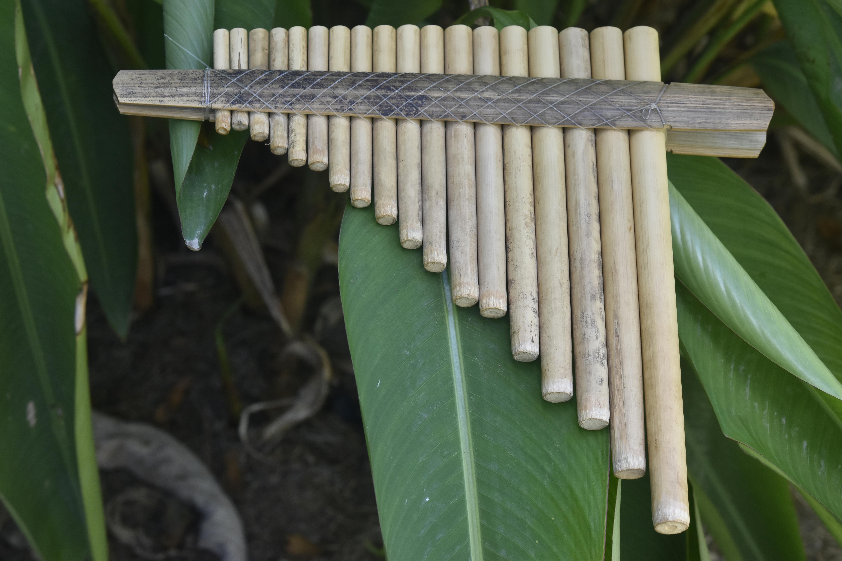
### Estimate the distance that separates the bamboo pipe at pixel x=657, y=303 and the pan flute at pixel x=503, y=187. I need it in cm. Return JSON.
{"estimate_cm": 11.1}

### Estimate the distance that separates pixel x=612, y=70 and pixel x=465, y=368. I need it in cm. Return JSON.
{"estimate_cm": 20.1}

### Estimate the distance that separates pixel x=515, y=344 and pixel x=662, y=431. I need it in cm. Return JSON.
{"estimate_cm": 9.3}

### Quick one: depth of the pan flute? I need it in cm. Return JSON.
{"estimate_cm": 43.6}

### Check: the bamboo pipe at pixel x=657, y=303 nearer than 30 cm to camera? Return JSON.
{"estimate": false}

